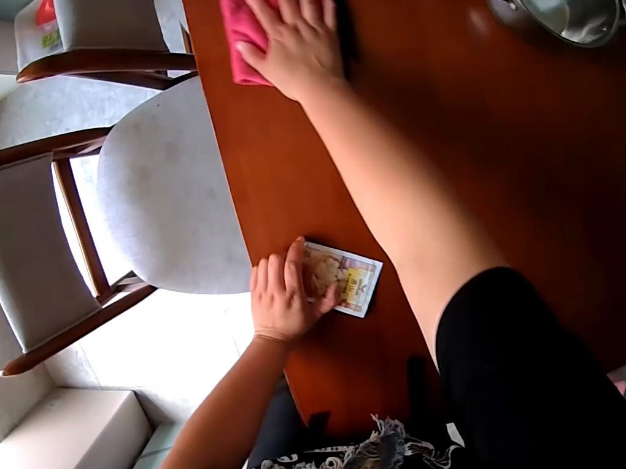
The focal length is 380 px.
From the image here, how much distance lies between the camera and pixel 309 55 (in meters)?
0.417

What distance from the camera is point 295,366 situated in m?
0.563

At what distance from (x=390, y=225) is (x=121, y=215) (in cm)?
70.4

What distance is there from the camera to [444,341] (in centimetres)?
26.1

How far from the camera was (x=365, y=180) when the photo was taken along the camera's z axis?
0.370 m

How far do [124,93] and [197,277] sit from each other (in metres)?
0.821

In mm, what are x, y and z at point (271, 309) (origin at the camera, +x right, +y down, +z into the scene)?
(-56, 102, 503)

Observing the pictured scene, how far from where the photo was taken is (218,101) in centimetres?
47.9

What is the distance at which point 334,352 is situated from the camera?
1.799ft

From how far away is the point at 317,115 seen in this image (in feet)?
1.334

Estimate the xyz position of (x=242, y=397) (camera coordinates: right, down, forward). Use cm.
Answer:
(-7.8, 18.3, 39.1)

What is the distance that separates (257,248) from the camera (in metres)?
0.532

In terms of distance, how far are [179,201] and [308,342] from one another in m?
0.439

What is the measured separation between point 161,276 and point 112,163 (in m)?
0.298

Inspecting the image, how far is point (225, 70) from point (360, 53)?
0.586ft

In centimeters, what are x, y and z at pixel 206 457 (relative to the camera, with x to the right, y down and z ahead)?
(-11.0, 23.9, 34.1)

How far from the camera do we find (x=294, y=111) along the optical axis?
1.532 ft

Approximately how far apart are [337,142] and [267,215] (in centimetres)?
16.7
